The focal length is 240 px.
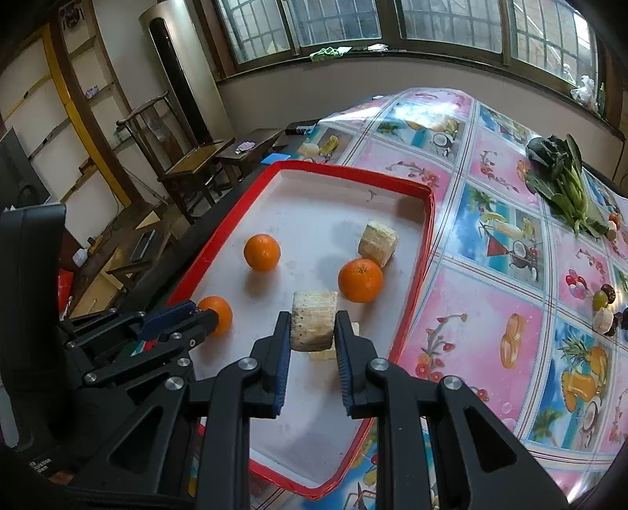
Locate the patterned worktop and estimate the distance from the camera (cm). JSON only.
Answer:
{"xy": [506, 283], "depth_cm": 17.1}

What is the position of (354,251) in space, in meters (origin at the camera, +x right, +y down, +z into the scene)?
(0.039, -0.007, 0.220)

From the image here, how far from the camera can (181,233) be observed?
1.494 metres

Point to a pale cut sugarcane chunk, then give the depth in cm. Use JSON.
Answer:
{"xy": [314, 320], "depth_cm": 10.2}

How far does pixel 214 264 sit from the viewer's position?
23.6 cm

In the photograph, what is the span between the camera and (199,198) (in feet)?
5.248

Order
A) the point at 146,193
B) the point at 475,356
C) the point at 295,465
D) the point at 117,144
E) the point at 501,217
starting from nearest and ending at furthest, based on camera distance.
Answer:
the point at 295,465
the point at 475,356
the point at 501,217
the point at 117,144
the point at 146,193

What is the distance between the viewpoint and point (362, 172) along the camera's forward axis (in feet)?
0.801

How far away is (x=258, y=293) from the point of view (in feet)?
0.698

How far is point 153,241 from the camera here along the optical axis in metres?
0.807

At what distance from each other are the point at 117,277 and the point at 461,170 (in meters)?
1.229

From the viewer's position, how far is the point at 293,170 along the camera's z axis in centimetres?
28.3

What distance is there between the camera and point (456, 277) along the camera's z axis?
190 millimetres

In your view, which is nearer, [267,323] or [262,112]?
[267,323]

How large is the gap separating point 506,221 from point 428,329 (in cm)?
17.2

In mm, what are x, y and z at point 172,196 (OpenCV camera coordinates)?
(-898, -400, 1345)

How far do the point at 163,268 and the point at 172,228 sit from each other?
761 mm

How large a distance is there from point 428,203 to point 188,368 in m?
0.233

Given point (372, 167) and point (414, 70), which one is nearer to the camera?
point (372, 167)
